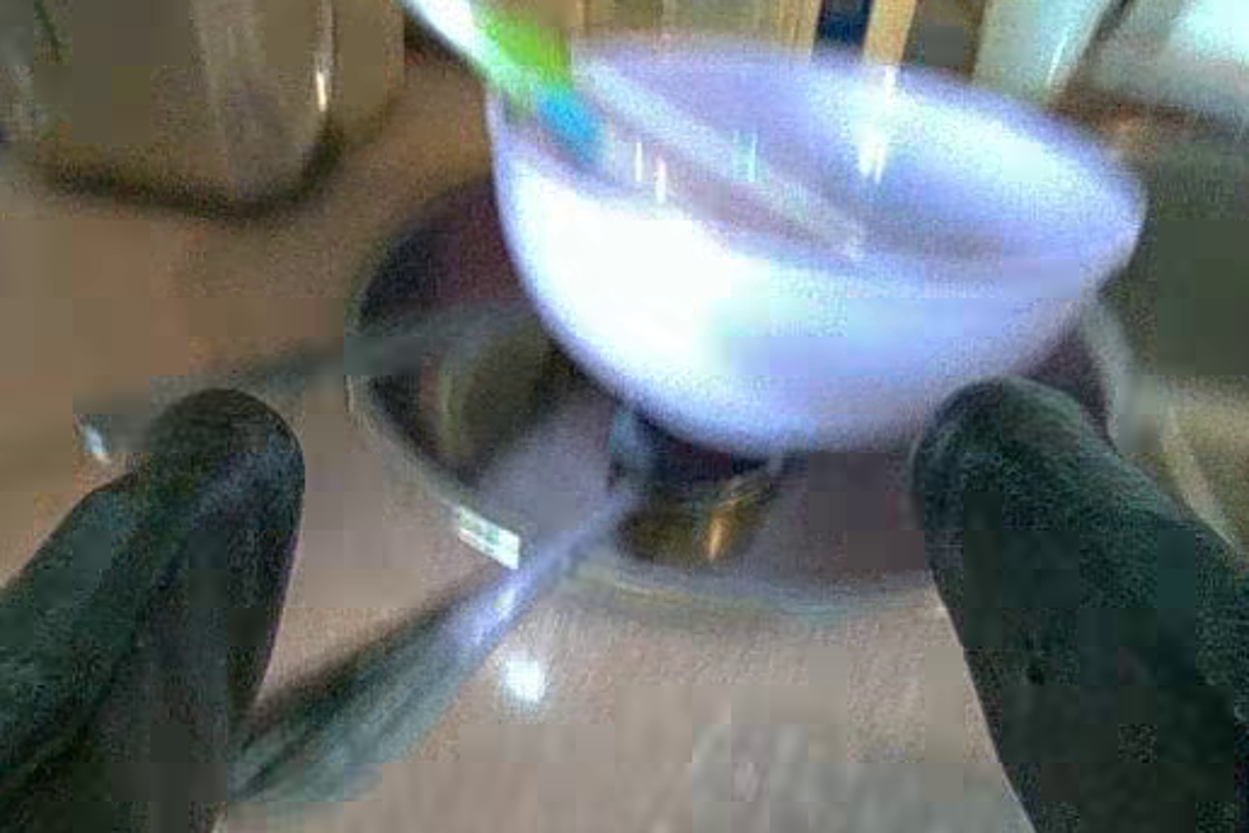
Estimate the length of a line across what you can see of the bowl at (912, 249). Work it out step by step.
Physical size ≈ 12.6 cm
Edge pixels: (509, 249), (1134, 249)
Size in the image = 1134 − 509 = 625 px
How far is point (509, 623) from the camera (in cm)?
19.3
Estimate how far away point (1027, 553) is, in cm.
7.9
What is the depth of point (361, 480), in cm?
22.3
